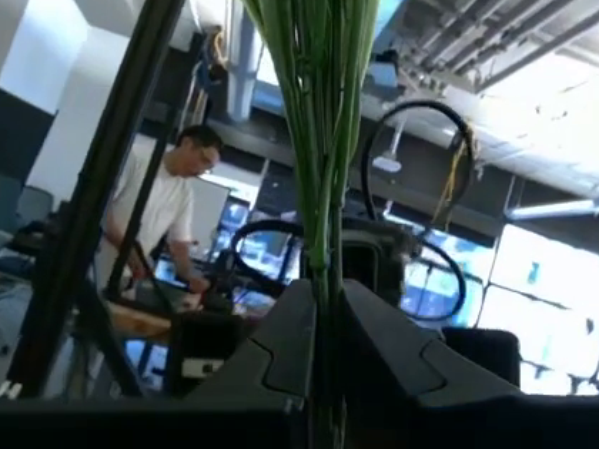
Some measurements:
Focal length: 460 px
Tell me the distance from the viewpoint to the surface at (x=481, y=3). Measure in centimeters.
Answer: The surface at (x=481, y=3) sits 289.3cm from the camera.
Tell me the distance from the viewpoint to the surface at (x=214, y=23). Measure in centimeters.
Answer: The surface at (x=214, y=23) sits 367.0cm from the camera.
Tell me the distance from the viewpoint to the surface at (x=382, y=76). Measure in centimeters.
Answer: The surface at (x=382, y=76) sits 325.5cm from the camera.
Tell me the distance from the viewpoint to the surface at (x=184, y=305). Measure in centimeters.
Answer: The surface at (x=184, y=305) sits 172.5cm from the camera.
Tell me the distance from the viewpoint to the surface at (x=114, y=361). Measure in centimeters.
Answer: The surface at (x=114, y=361) sits 51.5cm from the camera.
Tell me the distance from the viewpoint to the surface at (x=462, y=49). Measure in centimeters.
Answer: The surface at (x=462, y=49) sits 343.9cm from the camera.
